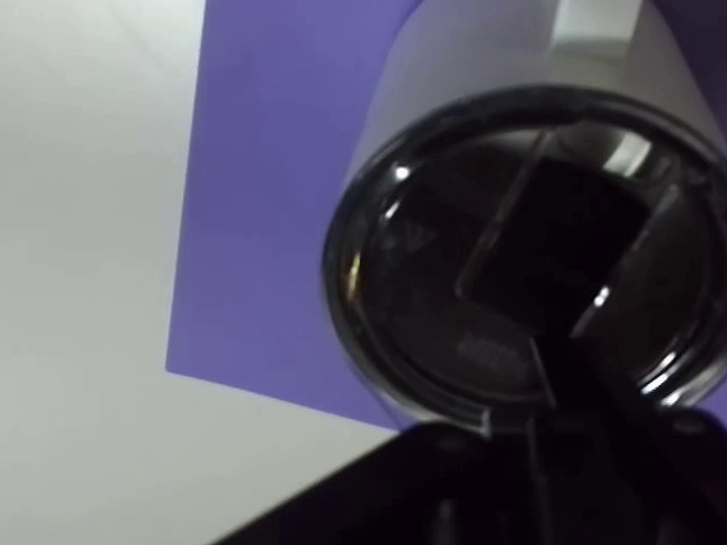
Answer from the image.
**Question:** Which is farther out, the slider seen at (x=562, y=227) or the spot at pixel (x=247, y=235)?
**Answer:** The spot at pixel (x=247, y=235).

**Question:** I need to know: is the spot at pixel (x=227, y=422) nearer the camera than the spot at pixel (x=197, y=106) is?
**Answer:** No.

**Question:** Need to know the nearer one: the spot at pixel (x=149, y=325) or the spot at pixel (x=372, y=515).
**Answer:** The spot at pixel (x=372, y=515).

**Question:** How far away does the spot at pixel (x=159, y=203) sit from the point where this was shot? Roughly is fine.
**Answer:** 28 centimeters.

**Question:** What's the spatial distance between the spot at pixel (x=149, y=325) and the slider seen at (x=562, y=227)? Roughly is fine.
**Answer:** 20 centimeters.

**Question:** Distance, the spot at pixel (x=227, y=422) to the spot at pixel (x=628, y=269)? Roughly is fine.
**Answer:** 22 centimeters.

